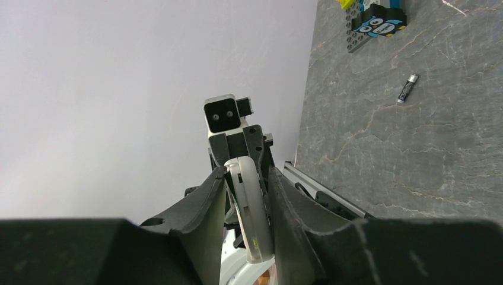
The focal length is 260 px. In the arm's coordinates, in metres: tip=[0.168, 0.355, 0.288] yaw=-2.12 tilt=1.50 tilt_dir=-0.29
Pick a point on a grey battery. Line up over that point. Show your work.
Grey battery: pixel (407, 87)
Going straight down, the gripper lands: right of the image
Offset right in the image ≈ -0.092 m
Offset up in the image ≈ 0.175 m
Image right, in the arm's axes = (cos(yaw), sin(yaw)) = (cos(-2.12), sin(-2.12)) = (-0.522, -0.853)
Image up, in the arm's axes = (-sin(yaw), cos(yaw)) = (0.853, -0.522)
Move = offset right × image right + offset up × image up = -0.092 × (-0.522, -0.853) + 0.175 × (0.853, -0.522) = (0.197, -0.013) m
Goal = tip + move = (0.168, 0.355) + (0.197, -0.013) = (0.365, 0.342) m
Distance to move = √(0.197² + (-0.013)²) = 0.197 m
Lined up before the move (within 0.02 m)? 0.197 ≥ 0.02, so no
